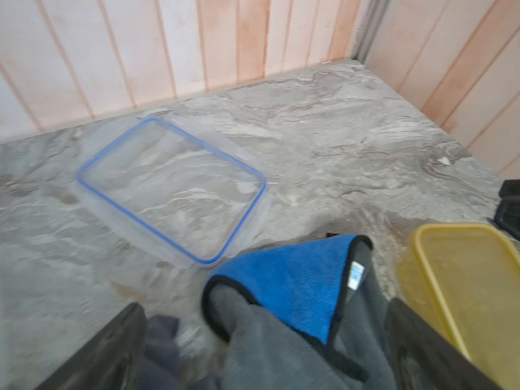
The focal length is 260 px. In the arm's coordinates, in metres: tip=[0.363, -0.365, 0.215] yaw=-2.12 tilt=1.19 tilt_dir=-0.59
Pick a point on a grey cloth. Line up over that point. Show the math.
Grey cloth: at (271, 358)
Going straight down, the gripper lands at: (246, 363)
Offset right in the image ≈ 0.023 m
Offset up in the image ≈ 0.005 m
Image right, in the arm's axes = (cos(yaw), sin(yaw)) = (cos(-2.12), sin(-2.12)) = (-0.522, -0.853)
Image up, in the arm's axes = (-sin(yaw), cos(yaw)) = (0.853, -0.522)
Move = offset right × image right + offset up × image up = 0.023 × (-0.522, -0.853) + 0.005 × (0.853, -0.522) = (-0.008, -0.022) m
Goal = tip + move = (0.363, -0.365) + (-0.008, -0.022) = (0.355, -0.387) m
Length of the move = √((-0.008)² + (-0.022)²) = 0.023 m
Lined up before moving (within 0.02 m)? 0.023 ≥ 0.02, so no
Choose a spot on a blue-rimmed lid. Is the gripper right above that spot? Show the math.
Blue-rimmed lid: at (173, 184)
Going straight down, the gripper lands at: (246, 363)
Offset right in the image ≈ -0.111 m
Offset up in the image ≈ 0.196 m
Image right, in the arm's axes = (cos(yaw), sin(yaw)) = (cos(-2.12), sin(-2.12)) = (-0.522, -0.853)
Image up, in the arm's axes = (-sin(yaw), cos(yaw)) = (0.853, -0.522)
Move = offset right × image right + offset up × image up = -0.111 × (-0.522, -0.853) + 0.196 × (0.853, -0.522) = (0.225, -0.008) m
Goal = tip + move = (0.363, -0.365) + (0.225, -0.008) = (0.588, -0.373) m
Length of the move = √(0.225² + (-0.008)²) = 0.225 m
Lined up (within 0.02 m)? 0.225 ≥ 0.02, so no
